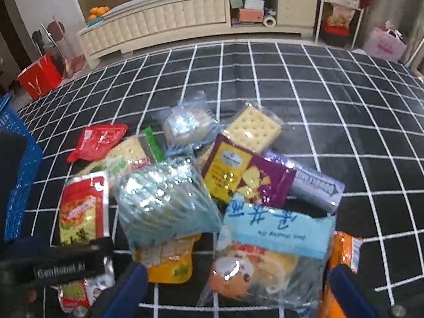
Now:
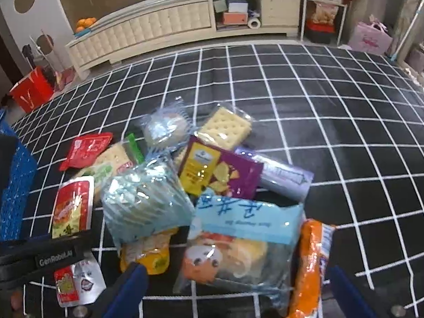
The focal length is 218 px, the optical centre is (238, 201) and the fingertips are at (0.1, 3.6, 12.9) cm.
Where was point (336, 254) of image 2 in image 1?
[362, 268]
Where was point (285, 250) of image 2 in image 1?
[317, 264]
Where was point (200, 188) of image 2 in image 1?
[227, 192]
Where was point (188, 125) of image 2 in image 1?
[213, 122]
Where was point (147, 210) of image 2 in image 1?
[169, 213]
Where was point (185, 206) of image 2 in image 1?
[211, 211]
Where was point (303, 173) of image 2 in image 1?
[334, 183]
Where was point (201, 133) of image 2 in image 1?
[228, 132]
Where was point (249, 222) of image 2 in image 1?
[283, 234]
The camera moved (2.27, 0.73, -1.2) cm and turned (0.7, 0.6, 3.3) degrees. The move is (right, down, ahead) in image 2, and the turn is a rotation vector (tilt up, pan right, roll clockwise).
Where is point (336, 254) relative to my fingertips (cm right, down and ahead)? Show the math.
Match in image 1: (362, 268)
Lens distortion: too large to triangulate
Depth by eye: about 17.5 cm
Right of the camera: about 8.6 cm
Down from the camera: about 4.7 cm
From the fingertips = (right, down, depth) - fingertips = (8.6, 4.7, 17.5) - (0.1, 3.6, 12.9) = (8.5, 1.1, 4.6) cm
Is that point where the fingertips would close? no
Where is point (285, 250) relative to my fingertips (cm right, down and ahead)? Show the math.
Match in image 1: (317, 264)
Lens distortion: too large to triangulate
Depth by eye: about 15.1 cm
Right of the camera = (x - centre x) * depth / focal length = (285 - 238) * 15.1 / 218 = 3.3 cm
Down from the camera = (y - centre y) * depth / focal length = (250 - 201) * 15.1 / 218 = 3.4 cm
From the fingertips = (right, down, depth) - fingertips = (3.3, 3.4, 15.1) - (0.1, 3.6, 12.9) = (3.2, -0.2, 2.2) cm
Is that point where the fingertips would close? no
